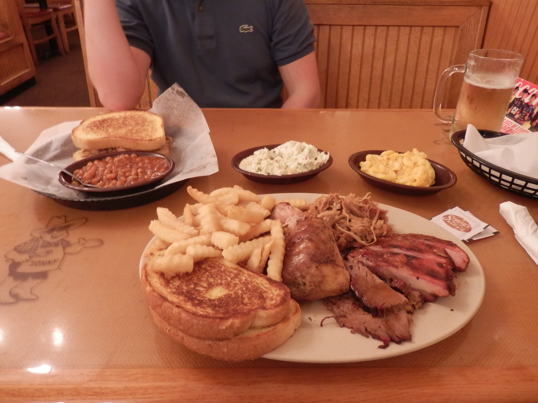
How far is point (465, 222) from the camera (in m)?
0.499
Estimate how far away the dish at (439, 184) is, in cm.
59.1
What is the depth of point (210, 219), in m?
0.412
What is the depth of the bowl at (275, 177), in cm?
60.7
